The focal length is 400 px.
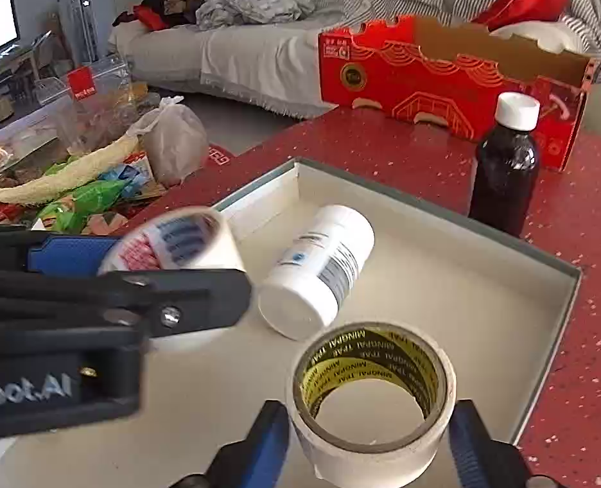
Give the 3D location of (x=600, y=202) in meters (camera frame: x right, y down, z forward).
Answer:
(0.263, -0.049, 0.280)

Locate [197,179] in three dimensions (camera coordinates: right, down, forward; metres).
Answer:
(-0.093, -0.059, 0.344)

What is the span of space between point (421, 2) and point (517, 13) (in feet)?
2.126

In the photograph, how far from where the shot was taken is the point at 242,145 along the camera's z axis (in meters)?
1.477

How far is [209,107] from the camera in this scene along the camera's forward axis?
6.049 feet

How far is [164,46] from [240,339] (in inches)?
84.11

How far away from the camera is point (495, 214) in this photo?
0.729 feet

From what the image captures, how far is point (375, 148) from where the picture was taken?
364 mm

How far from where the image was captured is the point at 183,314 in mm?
104

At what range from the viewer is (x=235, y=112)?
68.30 inches

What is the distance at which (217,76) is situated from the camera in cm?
161.6

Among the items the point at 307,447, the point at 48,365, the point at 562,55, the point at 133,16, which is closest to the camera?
the point at 48,365

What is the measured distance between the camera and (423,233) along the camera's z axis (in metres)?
0.235

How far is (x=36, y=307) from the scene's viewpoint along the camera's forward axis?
0.060 metres

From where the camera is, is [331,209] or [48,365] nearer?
[48,365]

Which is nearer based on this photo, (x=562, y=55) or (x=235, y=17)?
(x=562, y=55)

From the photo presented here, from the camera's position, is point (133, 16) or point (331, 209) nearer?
point (331, 209)

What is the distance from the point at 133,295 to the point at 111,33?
2836 millimetres

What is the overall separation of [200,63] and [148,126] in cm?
120.7

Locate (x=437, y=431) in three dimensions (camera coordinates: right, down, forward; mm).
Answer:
(33, 45, 84)

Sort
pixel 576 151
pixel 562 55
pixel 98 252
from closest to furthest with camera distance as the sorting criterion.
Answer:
pixel 98 252, pixel 576 151, pixel 562 55

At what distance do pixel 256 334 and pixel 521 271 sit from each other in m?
0.150

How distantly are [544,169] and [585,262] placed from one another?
5.35 inches
